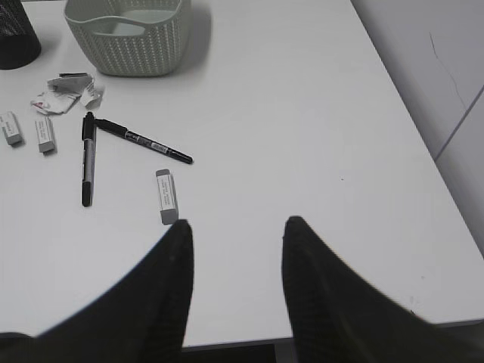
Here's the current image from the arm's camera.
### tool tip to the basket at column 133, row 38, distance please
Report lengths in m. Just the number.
0.42

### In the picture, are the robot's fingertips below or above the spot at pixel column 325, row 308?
above

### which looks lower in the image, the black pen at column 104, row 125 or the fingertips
the fingertips

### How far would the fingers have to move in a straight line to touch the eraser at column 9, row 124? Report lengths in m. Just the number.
0.45

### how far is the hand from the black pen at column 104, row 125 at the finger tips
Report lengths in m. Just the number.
0.39

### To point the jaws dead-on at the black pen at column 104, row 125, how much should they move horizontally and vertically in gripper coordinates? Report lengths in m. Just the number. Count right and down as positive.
-0.16, 0.07

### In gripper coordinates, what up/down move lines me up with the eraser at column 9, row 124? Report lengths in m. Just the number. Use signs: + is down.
0.07

